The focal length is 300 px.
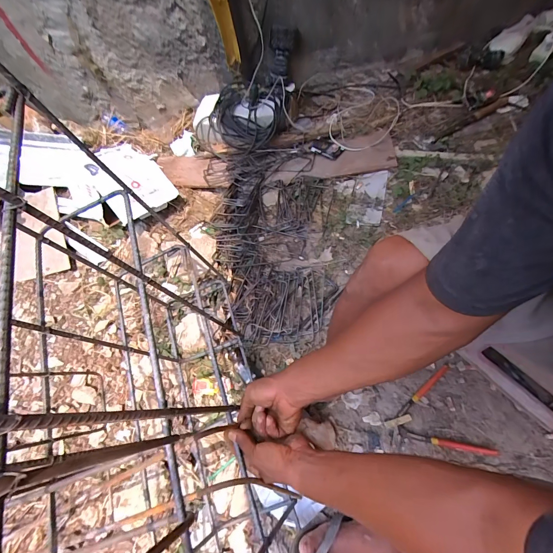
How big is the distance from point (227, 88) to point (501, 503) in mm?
1361

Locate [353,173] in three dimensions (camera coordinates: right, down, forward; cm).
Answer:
(26.4, -35.3, 104.4)

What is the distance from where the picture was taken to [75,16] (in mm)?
974

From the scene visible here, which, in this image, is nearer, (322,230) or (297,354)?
(297,354)

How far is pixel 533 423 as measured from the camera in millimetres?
657

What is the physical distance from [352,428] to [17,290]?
1.01m

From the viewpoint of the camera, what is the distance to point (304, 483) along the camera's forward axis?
400 mm

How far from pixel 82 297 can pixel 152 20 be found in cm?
92.5

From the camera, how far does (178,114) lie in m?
1.27

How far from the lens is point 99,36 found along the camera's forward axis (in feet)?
3.37

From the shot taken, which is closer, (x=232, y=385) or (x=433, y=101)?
(x=232, y=385)

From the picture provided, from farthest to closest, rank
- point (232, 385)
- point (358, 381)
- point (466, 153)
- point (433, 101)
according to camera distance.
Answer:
point (433, 101) → point (466, 153) → point (232, 385) → point (358, 381)

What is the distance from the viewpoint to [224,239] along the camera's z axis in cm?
95.1

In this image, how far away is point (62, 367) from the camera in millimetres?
829

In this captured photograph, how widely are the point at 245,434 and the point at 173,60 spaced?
4.107ft

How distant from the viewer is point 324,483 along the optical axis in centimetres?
37.8

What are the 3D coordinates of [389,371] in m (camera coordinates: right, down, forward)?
(0.141, 0.119, 0.381)

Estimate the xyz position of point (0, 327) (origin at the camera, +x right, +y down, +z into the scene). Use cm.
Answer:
(-19.6, 3.6, 21.6)

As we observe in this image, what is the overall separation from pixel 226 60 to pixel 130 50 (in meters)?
0.33

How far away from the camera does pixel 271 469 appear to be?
433 millimetres

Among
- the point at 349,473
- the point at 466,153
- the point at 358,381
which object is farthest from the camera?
the point at 466,153

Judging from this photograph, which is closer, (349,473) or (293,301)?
(349,473)

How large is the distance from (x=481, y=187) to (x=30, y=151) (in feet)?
4.78
